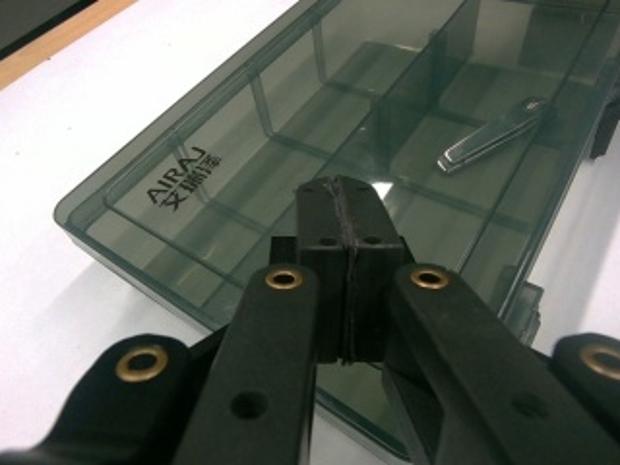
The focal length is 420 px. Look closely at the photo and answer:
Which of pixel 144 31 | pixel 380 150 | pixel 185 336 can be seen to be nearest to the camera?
pixel 185 336

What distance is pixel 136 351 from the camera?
2.51 inches

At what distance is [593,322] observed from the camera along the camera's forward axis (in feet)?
0.441

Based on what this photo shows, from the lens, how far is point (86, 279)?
6.94 inches

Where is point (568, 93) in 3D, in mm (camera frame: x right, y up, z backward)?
(120, 64, -196)

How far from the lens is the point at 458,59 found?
206mm

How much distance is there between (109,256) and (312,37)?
144 mm

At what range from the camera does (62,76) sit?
0.285 meters

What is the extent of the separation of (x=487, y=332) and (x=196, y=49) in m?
0.277

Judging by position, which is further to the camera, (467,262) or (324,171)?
(324,171)

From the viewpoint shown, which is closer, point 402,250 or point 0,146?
point 402,250

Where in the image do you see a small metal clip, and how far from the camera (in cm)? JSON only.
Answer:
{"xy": [489, 136], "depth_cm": 18.6}

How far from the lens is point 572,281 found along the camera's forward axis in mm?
144

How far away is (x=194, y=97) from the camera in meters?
0.165

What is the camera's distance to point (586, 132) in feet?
0.447

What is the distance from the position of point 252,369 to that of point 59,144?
238 millimetres

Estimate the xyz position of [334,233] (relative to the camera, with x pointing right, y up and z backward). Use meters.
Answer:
(0.005, 0.000, -0.093)

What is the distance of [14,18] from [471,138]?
5.488 feet
